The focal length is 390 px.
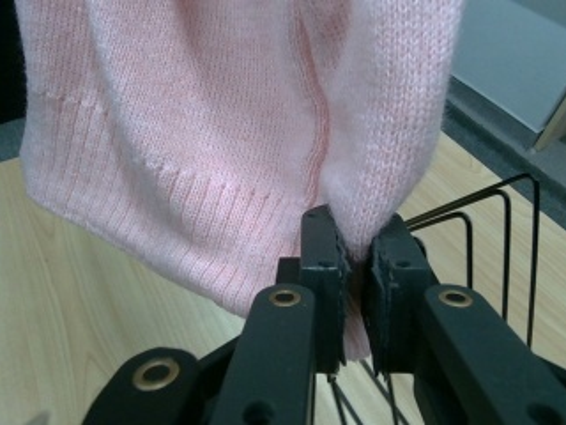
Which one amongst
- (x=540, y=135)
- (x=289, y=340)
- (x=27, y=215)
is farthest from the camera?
(x=540, y=135)

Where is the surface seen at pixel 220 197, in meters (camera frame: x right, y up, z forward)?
(-0.022, 0.005, 0.139)

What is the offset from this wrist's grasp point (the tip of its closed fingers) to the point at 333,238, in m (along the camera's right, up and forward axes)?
(-0.007, 0.001, -0.022)

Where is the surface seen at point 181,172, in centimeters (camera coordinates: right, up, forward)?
(-3.5, 1.4, 13.6)

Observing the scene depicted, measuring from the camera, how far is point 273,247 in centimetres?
13.6

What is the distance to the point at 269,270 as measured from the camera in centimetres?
13.8

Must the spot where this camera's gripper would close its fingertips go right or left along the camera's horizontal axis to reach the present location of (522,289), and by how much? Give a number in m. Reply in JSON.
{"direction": "right", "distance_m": 0.217}

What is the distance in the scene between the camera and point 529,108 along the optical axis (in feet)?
4.189

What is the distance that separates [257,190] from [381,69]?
0.232 ft

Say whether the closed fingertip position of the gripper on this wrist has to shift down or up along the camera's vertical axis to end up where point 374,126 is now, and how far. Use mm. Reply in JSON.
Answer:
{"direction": "up", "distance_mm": 25}

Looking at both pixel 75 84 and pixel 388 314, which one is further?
pixel 75 84

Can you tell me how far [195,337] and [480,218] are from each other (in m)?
0.320

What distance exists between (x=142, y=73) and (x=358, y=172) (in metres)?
0.094

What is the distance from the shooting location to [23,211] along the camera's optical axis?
0.428 meters

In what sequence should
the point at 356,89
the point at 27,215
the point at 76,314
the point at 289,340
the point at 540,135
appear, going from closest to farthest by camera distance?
1. the point at 289,340
2. the point at 356,89
3. the point at 76,314
4. the point at 27,215
5. the point at 540,135

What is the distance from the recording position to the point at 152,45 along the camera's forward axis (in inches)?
5.46

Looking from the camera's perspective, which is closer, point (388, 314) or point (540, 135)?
point (388, 314)

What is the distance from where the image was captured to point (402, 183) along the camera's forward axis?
85 millimetres

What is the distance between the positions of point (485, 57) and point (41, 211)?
146.2 centimetres

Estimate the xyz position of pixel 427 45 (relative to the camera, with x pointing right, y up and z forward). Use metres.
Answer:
(0.028, 0.033, 0.073)

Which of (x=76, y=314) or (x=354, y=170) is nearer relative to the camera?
(x=354, y=170)

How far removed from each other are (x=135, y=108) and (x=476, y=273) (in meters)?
0.350

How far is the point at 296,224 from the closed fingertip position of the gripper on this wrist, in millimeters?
25

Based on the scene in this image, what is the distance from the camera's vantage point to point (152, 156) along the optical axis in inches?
5.55

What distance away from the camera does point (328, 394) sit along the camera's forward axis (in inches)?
12.01

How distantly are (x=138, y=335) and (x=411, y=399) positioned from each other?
0.767 feet

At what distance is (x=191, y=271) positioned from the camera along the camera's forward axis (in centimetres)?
15.1
